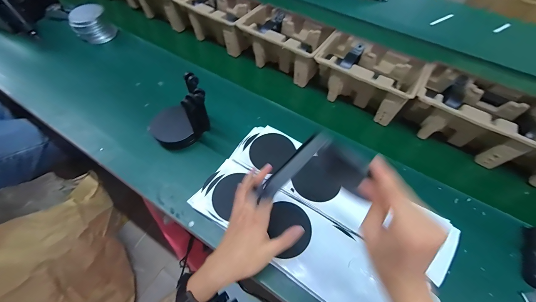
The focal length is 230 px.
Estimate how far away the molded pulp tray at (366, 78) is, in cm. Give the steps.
Edge pixels: (318, 52), (415, 96)
Physical size ~ 25.9 cm
Apparent size = sqrt((415 - 318)**2 + (96 - 52)**2) = 107 px
Depth = focal length * physical size / apparent size = 230 * 25.9 / 107 = 55.7 cm
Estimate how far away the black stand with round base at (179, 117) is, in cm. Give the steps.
Edge pixels: (197, 77), (155, 138)
Physical size ~ 15.4 cm
Apparent size = sqrt((197 - 155)**2 + (138 - 77)**2) = 74 px
Depth = focal length * physical size / apparent size = 230 * 15.4 / 74 = 47.9 cm
